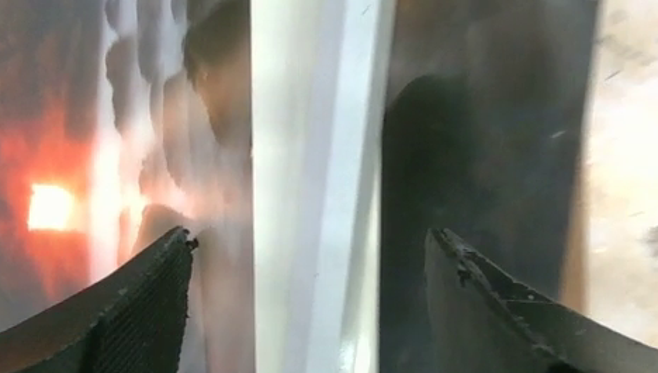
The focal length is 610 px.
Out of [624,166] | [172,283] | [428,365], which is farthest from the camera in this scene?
[428,365]

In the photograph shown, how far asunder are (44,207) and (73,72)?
0.064m

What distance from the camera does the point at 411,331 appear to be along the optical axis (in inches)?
9.11

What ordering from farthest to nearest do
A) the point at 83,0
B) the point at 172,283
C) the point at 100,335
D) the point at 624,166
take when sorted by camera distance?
the point at 83,0
the point at 624,166
the point at 172,283
the point at 100,335

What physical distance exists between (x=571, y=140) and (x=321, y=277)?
96 mm

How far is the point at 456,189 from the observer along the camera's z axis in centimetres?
21.9

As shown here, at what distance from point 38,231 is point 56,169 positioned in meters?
0.032

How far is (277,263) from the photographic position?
24.2 cm

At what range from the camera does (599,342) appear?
3.58 inches

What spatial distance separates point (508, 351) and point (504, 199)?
13.5cm

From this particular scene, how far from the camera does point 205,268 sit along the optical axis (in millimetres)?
252

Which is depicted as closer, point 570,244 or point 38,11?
point 570,244

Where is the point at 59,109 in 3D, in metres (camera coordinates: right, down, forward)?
(-0.119, -0.034, 0.262)

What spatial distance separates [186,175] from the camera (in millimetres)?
249

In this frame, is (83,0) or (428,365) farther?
(83,0)

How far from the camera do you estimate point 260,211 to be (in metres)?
0.241

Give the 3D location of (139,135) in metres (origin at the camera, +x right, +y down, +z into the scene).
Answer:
(-0.080, -0.021, 0.252)

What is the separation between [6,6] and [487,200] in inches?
8.79

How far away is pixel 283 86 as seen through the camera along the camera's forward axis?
231 millimetres

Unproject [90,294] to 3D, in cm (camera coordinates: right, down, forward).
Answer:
(-4.1, 1.9, 10.4)

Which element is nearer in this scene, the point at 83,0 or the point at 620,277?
the point at 620,277

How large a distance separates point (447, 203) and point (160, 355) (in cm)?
13.3

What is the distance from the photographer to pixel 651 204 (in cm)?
20.3
